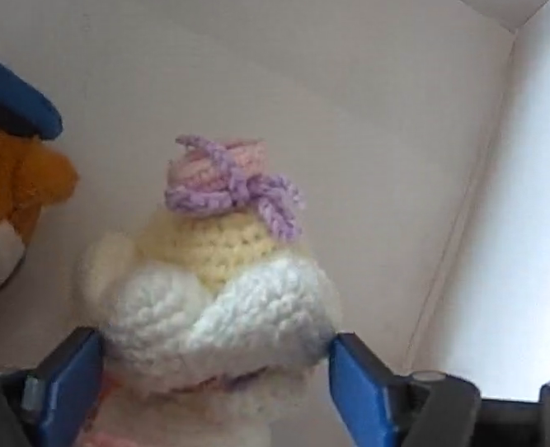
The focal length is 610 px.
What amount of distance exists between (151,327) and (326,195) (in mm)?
128

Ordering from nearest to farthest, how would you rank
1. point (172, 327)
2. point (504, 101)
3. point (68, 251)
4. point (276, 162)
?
point (172, 327)
point (68, 251)
point (276, 162)
point (504, 101)

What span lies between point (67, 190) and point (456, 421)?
0.452 ft

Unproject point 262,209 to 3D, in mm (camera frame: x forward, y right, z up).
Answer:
(162, -3, 4)

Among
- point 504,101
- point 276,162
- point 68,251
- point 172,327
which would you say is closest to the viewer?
point 172,327

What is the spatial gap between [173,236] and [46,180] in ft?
0.147

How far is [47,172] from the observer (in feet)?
0.576

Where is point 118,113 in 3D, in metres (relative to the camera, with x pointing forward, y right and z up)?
(0.235, -0.061, 0.043)

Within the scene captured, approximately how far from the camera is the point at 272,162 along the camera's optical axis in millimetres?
244

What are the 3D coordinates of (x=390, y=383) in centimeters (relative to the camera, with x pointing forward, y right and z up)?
(10.0, 1.9, -2.7)

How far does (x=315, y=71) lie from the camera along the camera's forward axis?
258 mm

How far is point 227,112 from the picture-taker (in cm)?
24.5

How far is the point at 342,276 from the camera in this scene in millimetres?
239

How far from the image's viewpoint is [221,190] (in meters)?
0.164

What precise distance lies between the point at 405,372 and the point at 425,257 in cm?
4.7

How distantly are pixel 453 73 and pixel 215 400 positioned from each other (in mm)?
199

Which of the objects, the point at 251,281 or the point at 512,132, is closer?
the point at 251,281

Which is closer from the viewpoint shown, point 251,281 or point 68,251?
point 251,281

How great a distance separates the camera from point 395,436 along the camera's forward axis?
0.305 ft

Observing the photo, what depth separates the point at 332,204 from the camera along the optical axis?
246mm

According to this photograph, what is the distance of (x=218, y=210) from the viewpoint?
164 millimetres

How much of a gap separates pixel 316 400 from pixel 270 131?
0.349 ft

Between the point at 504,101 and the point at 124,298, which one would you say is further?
the point at 504,101
